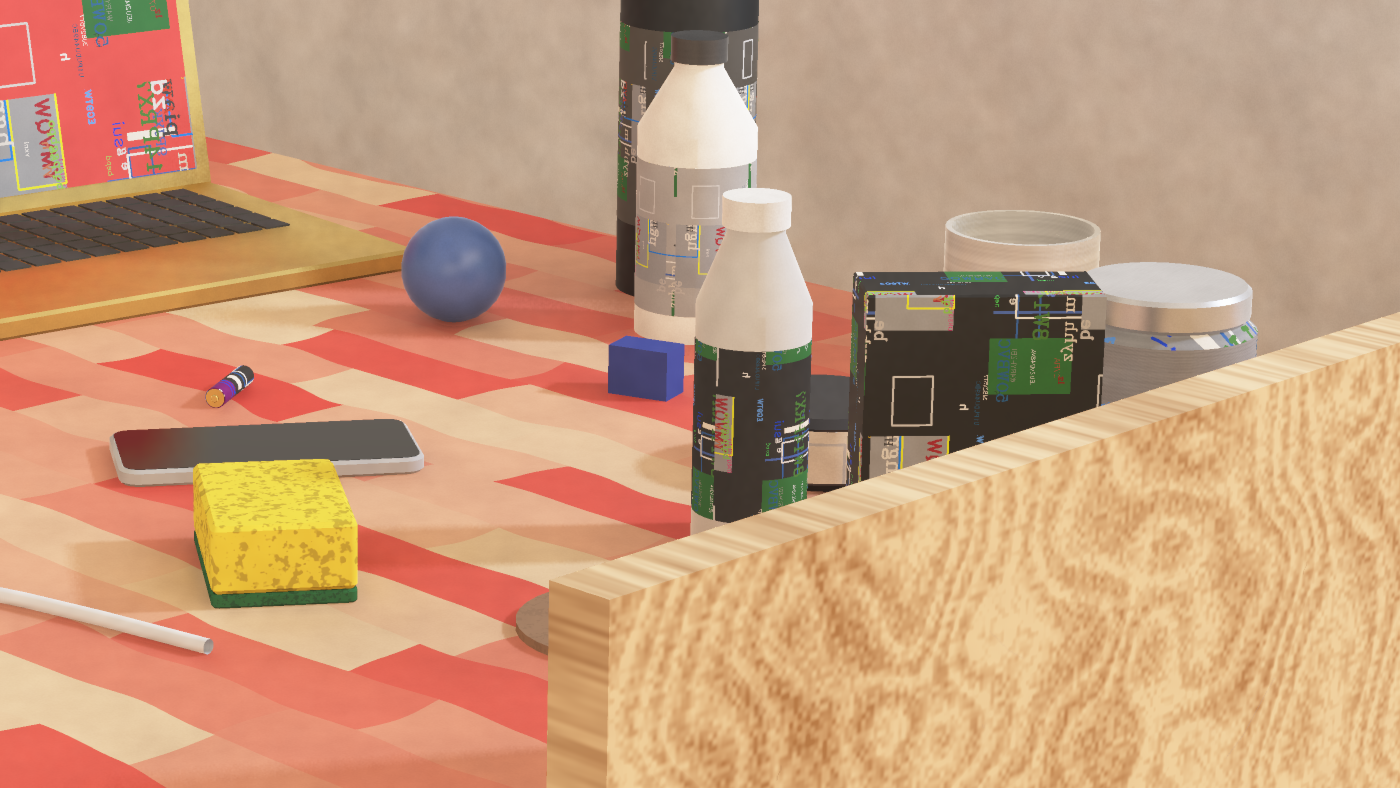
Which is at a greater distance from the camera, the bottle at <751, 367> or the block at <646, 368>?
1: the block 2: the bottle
1
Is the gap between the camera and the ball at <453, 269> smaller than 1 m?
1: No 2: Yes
1
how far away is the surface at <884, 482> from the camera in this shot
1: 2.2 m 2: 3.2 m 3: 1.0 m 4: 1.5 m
3
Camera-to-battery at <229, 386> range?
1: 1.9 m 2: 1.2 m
1
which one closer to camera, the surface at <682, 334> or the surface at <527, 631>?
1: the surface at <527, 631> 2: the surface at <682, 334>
1
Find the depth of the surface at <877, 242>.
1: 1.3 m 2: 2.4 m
2
